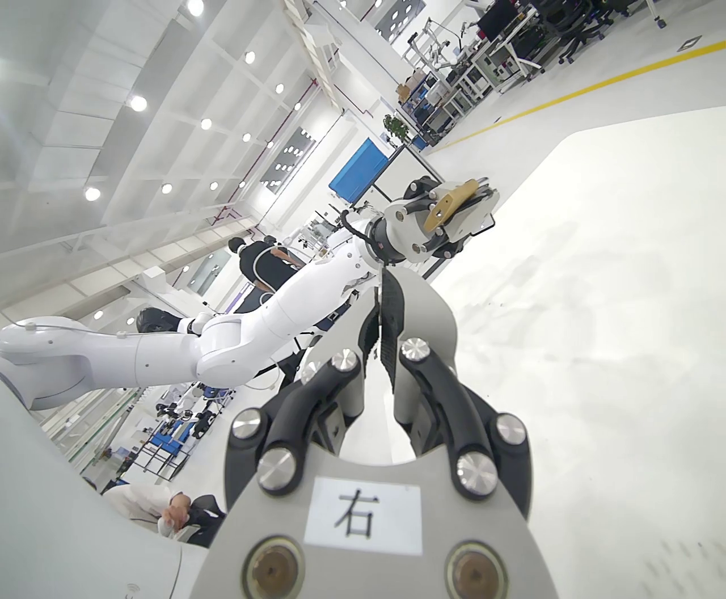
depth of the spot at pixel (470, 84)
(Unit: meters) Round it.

4.4 m

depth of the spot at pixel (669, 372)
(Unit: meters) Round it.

0.2 m

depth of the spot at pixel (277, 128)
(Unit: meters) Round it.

5.7 m

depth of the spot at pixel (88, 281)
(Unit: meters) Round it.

3.7 m

